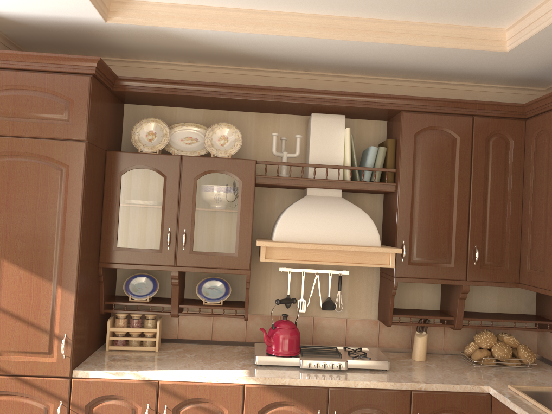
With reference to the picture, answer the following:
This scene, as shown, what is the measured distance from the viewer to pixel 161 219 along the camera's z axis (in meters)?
2.59

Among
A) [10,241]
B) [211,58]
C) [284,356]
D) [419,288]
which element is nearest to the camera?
[10,241]

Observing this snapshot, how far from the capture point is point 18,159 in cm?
227

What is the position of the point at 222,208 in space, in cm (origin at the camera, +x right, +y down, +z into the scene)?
(-29, 1, 261)

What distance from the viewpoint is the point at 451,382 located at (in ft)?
7.85

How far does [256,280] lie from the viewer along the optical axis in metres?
2.90

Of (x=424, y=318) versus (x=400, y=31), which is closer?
(x=400, y=31)

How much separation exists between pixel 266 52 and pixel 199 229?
3.37 ft

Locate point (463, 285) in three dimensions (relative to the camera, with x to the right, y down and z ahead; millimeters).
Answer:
(1040, 435, 2662)

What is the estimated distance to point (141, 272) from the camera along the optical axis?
2.87 m

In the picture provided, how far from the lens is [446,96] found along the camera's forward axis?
2975 mm

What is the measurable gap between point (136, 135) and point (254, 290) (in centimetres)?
113

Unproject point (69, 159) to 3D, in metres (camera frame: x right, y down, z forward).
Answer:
(-0.97, -0.22, 2.27)

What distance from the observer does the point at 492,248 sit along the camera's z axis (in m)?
2.68

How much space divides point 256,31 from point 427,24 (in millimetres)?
841

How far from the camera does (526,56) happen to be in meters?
2.46

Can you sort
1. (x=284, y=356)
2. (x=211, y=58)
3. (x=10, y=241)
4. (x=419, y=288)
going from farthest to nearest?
(x=419, y=288) → (x=211, y=58) → (x=284, y=356) → (x=10, y=241)

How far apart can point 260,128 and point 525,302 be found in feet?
6.44

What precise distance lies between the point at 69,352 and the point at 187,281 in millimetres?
803

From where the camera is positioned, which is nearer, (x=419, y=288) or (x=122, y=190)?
(x=122, y=190)

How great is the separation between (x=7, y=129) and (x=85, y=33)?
2.10ft

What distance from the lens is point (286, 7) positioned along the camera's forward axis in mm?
2280

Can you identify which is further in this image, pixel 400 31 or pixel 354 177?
pixel 354 177
